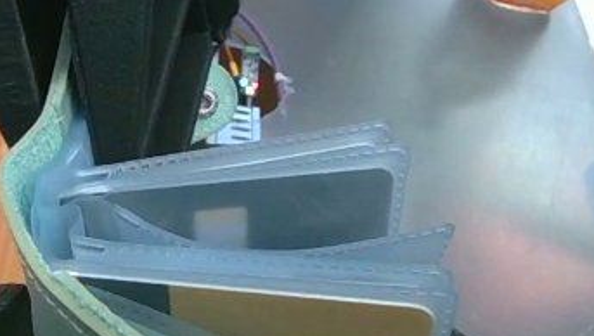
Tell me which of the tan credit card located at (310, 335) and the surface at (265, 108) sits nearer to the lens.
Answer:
the tan credit card located at (310, 335)
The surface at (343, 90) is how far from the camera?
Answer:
around 73.6 centimeters
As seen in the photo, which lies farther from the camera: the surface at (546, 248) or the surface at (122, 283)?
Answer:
the surface at (546, 248)
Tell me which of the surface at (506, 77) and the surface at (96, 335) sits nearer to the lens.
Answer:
the surface at (96, 335)
